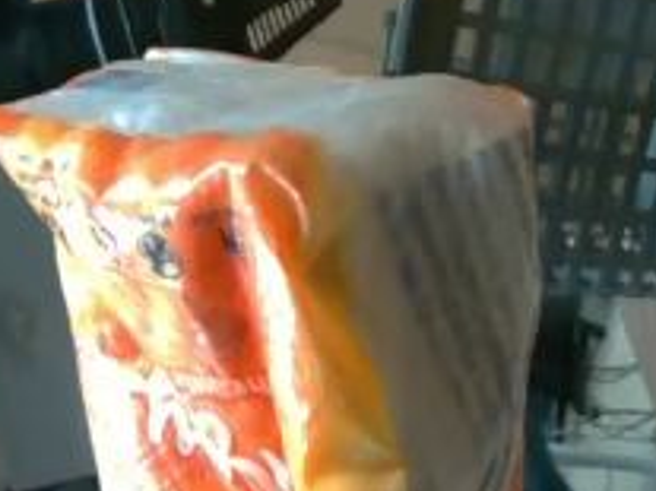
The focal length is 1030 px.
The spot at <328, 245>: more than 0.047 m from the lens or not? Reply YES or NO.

YES.

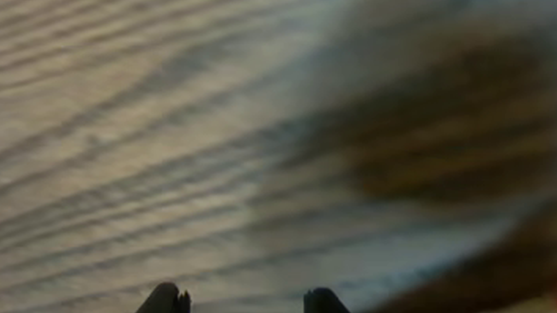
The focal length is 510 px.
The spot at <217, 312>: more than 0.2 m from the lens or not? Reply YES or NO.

NO.

